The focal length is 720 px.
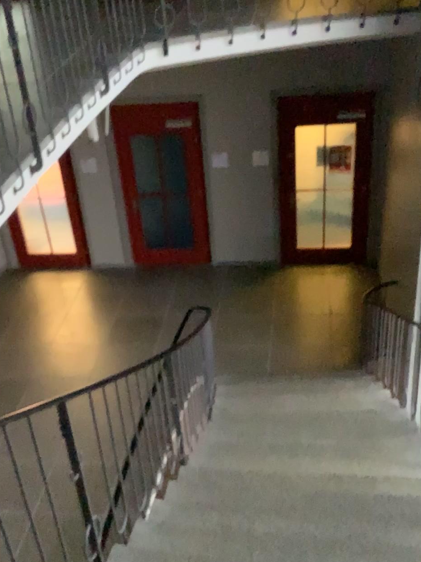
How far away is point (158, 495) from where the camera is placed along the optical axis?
389 cm

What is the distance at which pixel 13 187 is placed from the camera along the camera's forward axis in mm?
3933

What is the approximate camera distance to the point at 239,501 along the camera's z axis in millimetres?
3828

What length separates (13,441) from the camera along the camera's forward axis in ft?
7.40

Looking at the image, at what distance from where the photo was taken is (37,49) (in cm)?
407

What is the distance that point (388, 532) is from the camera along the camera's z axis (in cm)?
345

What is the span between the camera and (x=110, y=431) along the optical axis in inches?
124

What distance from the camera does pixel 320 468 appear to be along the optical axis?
441 centimetres
